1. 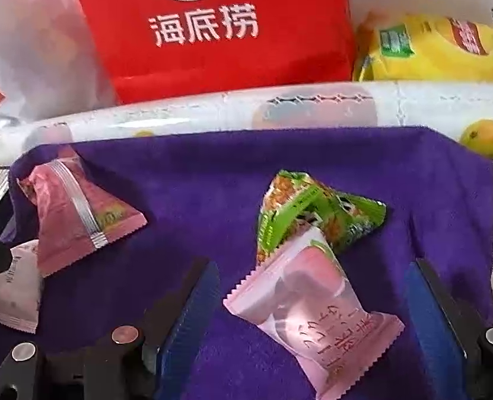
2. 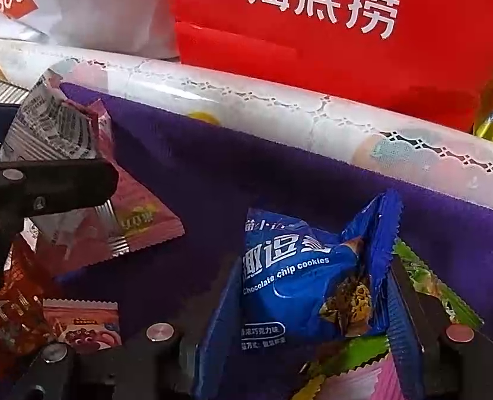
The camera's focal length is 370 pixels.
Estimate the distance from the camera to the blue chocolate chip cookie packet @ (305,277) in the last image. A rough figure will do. About 107 millimeters
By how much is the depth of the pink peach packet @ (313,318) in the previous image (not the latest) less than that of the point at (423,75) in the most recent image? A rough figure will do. 33 millimeters
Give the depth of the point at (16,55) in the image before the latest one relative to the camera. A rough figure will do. About 283 millimeters
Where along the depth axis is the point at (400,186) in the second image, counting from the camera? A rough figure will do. About 167 millimeters
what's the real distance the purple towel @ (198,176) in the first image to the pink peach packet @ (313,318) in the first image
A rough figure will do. About 142 millimeters
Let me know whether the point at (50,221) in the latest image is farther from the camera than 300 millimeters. No
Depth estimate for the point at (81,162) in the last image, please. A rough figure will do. About 123 millimeters
